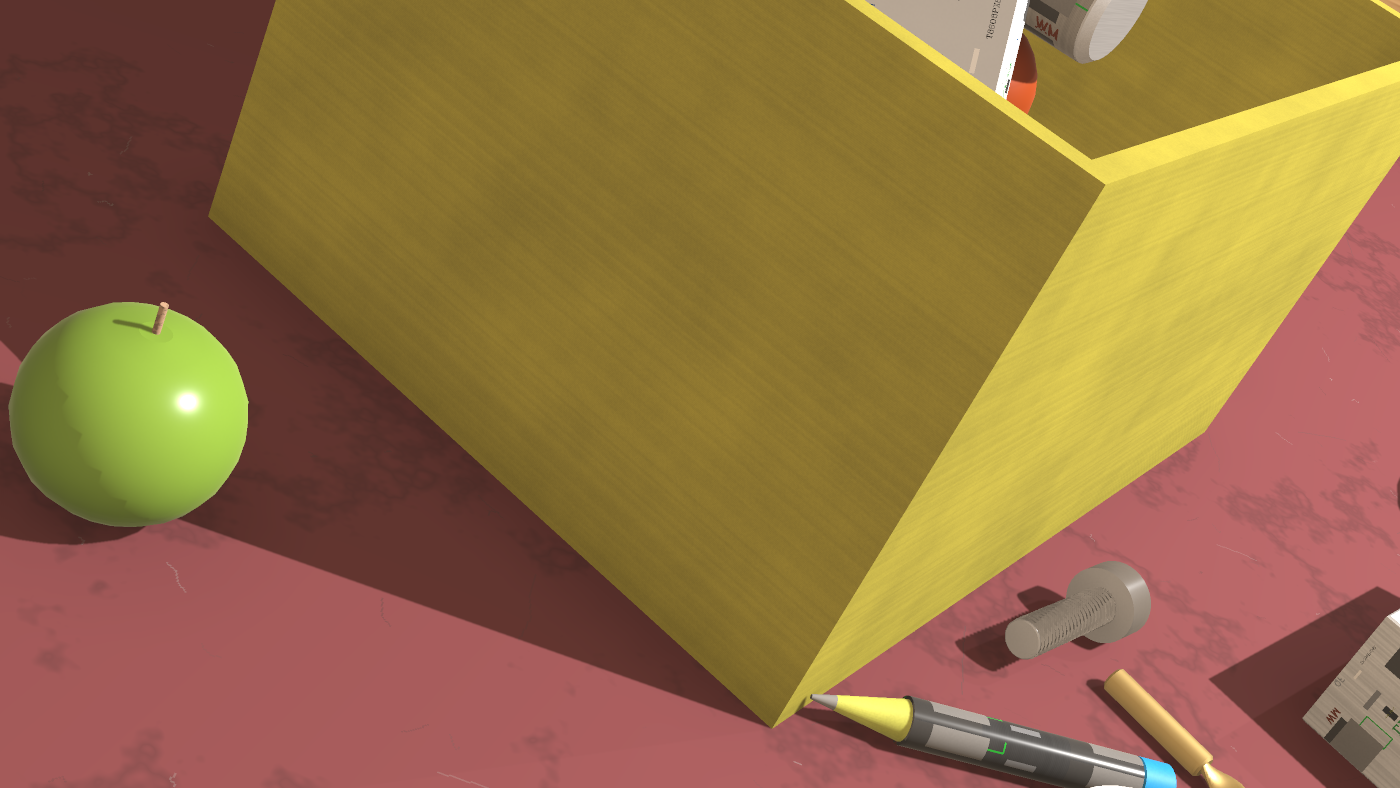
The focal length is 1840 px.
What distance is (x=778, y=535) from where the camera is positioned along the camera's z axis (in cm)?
59.2

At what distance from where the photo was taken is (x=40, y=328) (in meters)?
0.623

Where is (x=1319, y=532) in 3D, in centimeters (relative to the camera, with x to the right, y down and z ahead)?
(29.9, 6.7, 89.0)

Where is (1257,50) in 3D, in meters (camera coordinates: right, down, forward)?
(0.259, -0.160, 0.857)

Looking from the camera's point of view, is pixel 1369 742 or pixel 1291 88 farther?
pixel 1291 88

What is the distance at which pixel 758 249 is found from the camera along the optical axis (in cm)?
57.1

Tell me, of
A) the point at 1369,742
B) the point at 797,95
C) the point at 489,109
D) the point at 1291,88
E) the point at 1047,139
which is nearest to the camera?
the point at 1047,139

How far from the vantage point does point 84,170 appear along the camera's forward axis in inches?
27.87

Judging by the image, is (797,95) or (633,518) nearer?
(797,95)

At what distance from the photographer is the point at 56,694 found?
1.652ft

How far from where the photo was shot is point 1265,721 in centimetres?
73.8

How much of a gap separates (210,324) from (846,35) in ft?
0.871

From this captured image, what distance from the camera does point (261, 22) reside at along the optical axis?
0.864m

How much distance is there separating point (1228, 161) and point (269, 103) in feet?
1.126

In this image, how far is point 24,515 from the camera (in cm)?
55.2

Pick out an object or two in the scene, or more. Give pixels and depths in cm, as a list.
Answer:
- marker (999,743): 63.2 cm

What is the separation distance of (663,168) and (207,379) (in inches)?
6.12

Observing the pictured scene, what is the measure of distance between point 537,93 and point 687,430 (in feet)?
0.399
